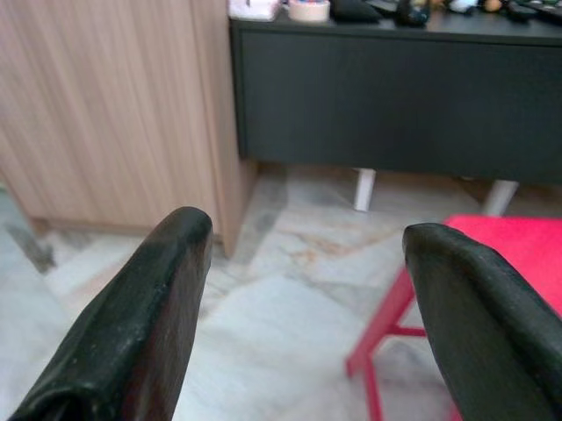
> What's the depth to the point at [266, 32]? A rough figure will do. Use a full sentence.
The estimated depth of the point at [266, 32] from the camera is 765 millimetres.
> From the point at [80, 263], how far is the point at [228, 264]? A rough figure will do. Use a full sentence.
From the point at [80, 263] to the point at [228, 264] it is 399 millimetres.
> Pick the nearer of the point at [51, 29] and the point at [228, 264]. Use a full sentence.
Of the two, the point at [51, 29] and the point at [228, 264], the one nearest the camera is the point at [51, 29].
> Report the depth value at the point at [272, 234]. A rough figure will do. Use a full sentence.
The camera is separated from the point at [272, 234] by 1071 millimetres.
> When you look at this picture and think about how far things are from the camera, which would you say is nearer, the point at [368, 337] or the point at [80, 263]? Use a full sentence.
Looking at the point at [368, 337] and the point at [80, 263], the camera sits closer to the point at [368, 337].
